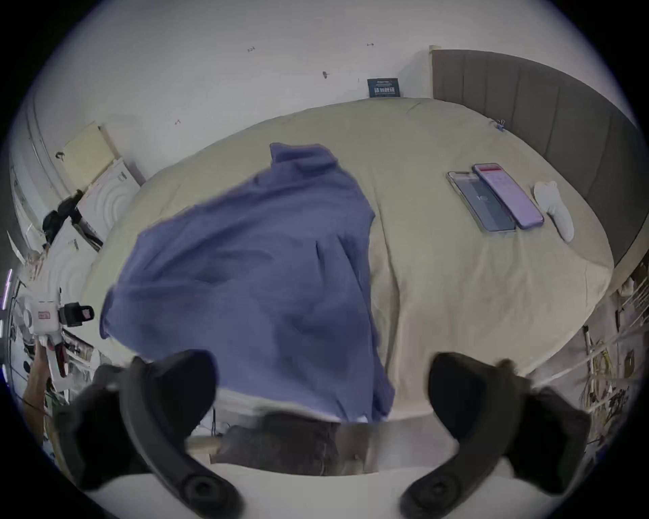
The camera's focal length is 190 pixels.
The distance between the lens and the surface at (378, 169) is 15.1 in.
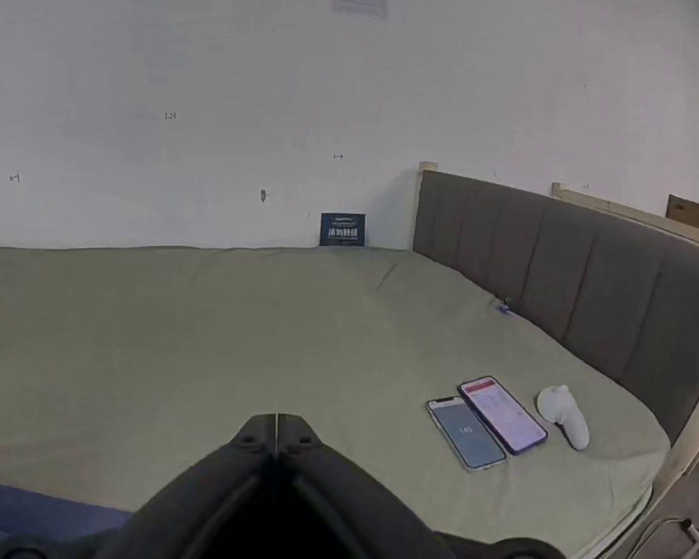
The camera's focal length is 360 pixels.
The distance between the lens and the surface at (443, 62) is 50.5 in.
